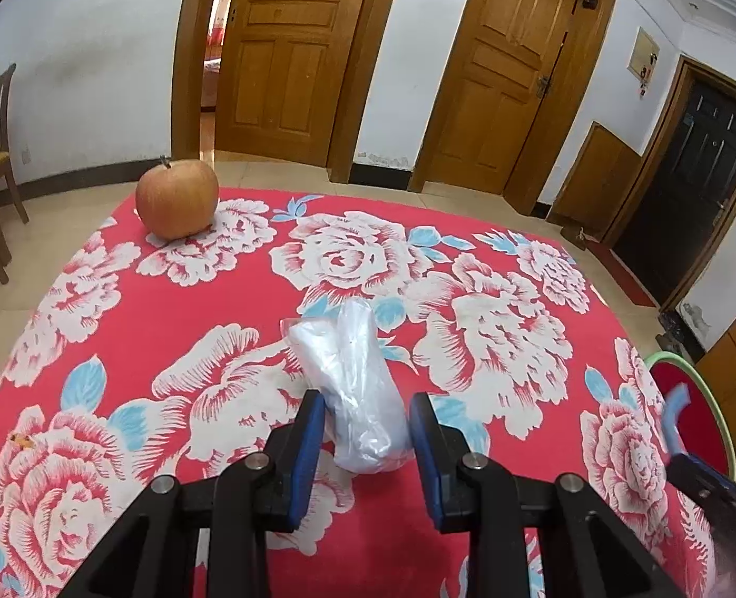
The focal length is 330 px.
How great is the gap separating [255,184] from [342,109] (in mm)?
605

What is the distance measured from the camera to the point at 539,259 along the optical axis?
343mm

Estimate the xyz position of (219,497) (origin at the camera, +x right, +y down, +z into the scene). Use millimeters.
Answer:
(-34, 44, 58)

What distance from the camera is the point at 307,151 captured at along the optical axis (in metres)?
1.77

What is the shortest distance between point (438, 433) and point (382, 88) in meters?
1.69

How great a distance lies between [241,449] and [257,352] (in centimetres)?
5.8

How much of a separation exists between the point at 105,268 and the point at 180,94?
1.54m

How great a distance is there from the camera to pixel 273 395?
0.507 feet

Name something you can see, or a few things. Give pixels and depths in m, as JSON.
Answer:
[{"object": "bag", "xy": [359, 390], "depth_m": 0.108}, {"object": "apple", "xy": [177, 197], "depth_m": 0.200}]

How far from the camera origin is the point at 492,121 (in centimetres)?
180.7

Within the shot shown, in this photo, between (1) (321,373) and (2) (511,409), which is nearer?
(1) (321,373)

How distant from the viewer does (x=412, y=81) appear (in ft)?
4.48

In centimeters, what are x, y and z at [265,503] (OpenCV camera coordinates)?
(-2.4, 4.7, 6.1)

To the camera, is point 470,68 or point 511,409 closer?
point 511,409

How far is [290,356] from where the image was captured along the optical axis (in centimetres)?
17.5

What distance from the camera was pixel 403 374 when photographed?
18.1 cm

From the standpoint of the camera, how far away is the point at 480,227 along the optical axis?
0.36 metres

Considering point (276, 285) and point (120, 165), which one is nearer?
point (276, 285)
